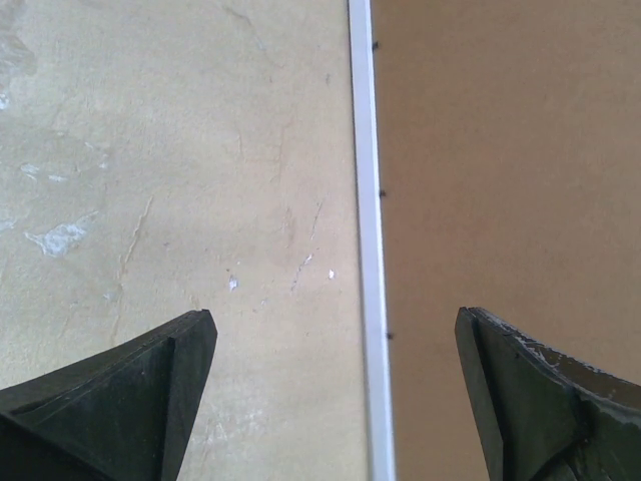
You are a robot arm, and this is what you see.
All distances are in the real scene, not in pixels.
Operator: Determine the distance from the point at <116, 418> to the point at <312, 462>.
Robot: That's roughly 0.221m.
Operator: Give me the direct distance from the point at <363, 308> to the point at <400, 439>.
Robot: It's about 0.105m.
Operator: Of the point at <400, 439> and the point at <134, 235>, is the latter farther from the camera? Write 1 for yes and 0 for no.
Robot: 0
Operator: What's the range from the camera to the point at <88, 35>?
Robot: 0.221m.
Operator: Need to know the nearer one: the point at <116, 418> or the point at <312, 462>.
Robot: The point at <116, 418>, by the look of it.
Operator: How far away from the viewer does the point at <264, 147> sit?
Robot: 0.272m.
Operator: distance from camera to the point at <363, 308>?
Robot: 0.309m or so.
